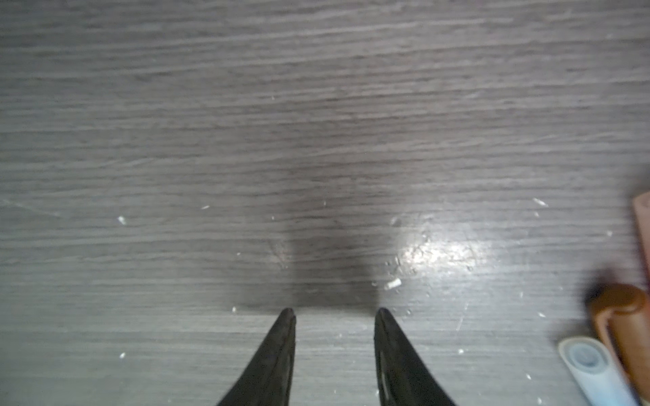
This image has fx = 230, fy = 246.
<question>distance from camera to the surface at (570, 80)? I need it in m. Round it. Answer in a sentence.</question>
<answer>In this image, the depth of the surface at (570, 80) is roughly 0.07 m.</answer>
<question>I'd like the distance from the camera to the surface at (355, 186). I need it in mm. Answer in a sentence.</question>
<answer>From the viewpoint of this photo, the surface at (355, 186) is 85 mm away.</answer>
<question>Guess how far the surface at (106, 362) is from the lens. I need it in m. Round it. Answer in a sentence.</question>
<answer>The distance between the lens and the surface at (106, 362) is 0.12 m.</answer>
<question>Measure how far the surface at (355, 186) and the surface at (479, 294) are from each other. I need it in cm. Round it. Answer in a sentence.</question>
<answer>A string stretched from the surface at (355, 186) to the surface at (479, 294) would measure 7 cm.</answer>
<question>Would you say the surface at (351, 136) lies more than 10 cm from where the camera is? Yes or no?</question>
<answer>No.</answer>
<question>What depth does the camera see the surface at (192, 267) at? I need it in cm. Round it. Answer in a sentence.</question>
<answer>The surface at (192, 267) sits 10 cm from the camera.</answer>
